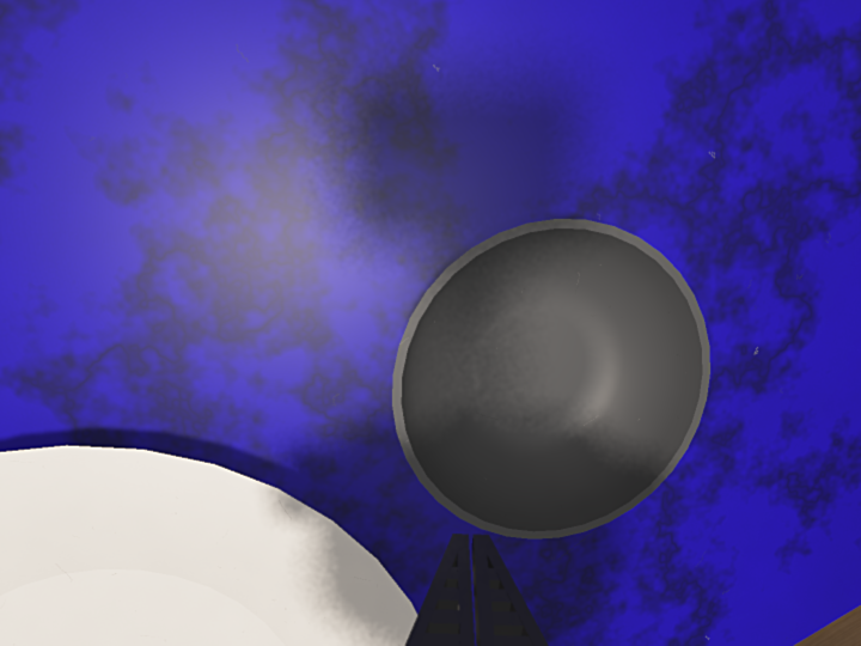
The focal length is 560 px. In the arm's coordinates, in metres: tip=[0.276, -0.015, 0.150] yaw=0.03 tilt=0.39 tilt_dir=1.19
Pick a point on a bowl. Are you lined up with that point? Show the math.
Bowl: pixel (550, 378)
Where the gripper would land: (417, 407)
Error right in the picture ≈ 0.054 m
Error up in the picture ≈ 0.005 m
Picture right, in the arm's axes = (cos(yaw), sin(yaw)) = (cos(0.03), sin(0.03)) = (1.000, 0.030)
Picture up, in the arm's axes = (-sin(yaw), cos(yaw)) = (-0.030, 1.000)
Move = error right × picture right + error up × picture up = 0.054 × (1.000, 0.030) + 0.005 × (-0.030, 1.000) = (0.054, 0.007) m
Target = tip + move = (0.276, -0.015) + (0.054, 0.007) = (0.330, -0.008) m
Length of the move = √(0.054² + 0.007²) = 0.054 m
Lined up (within 0.02 m)? 0.054 ≥ 0.02, so no
